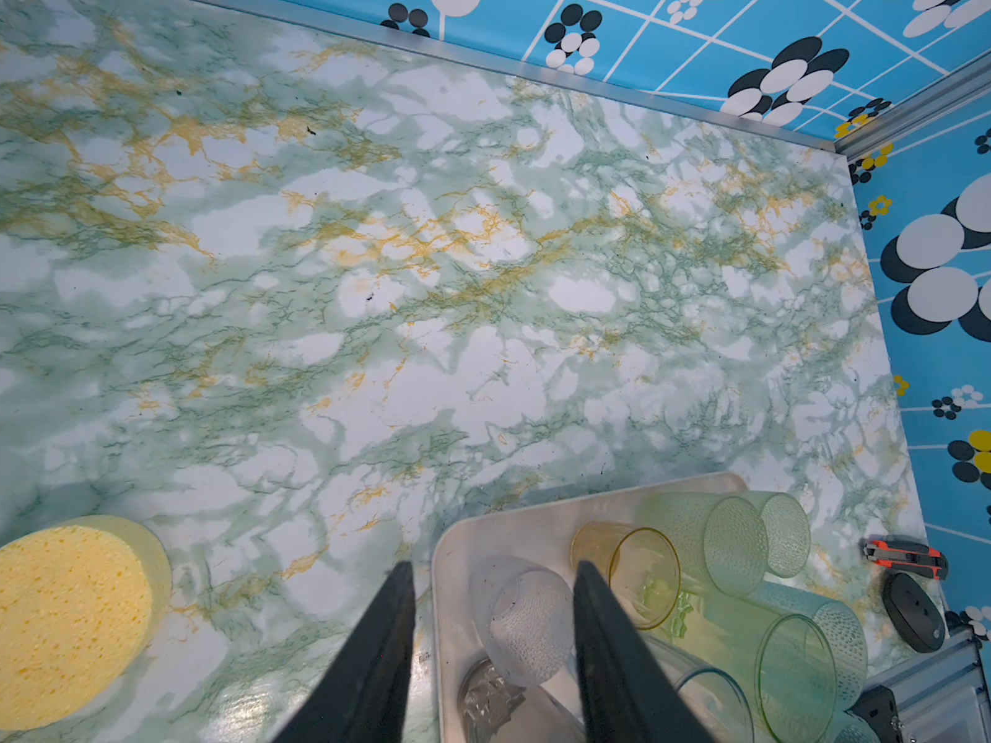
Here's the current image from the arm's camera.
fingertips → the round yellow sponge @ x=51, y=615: 0.32 meters
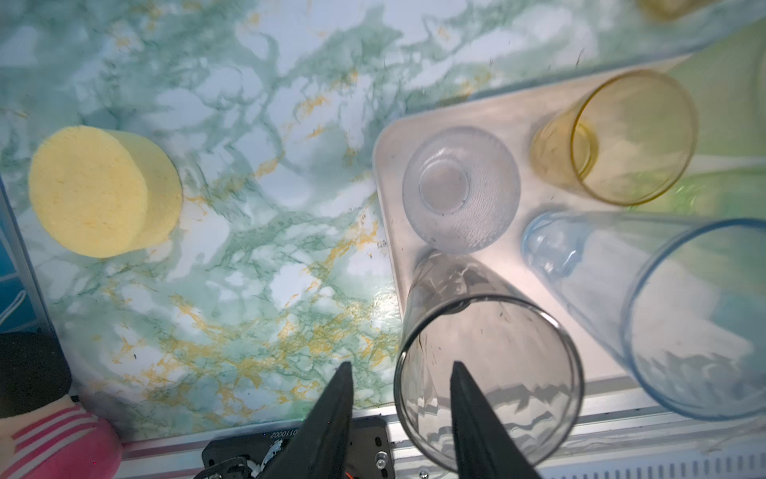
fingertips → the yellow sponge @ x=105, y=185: 0.29 meters
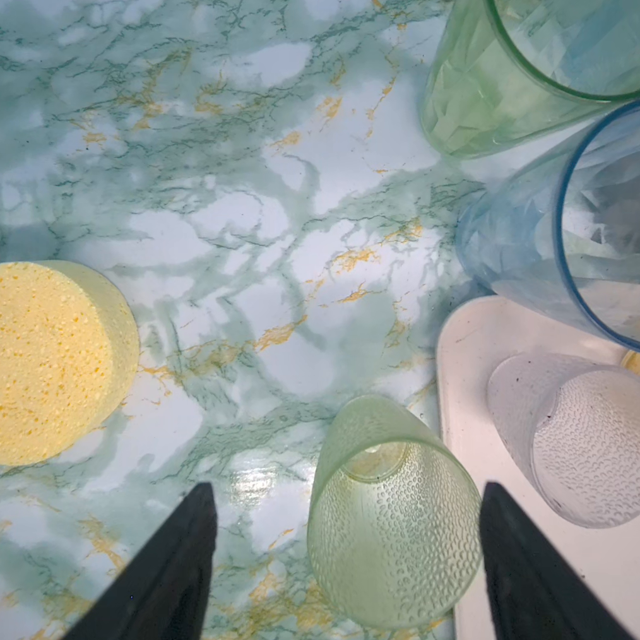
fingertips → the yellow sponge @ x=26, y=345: 0.22 meters
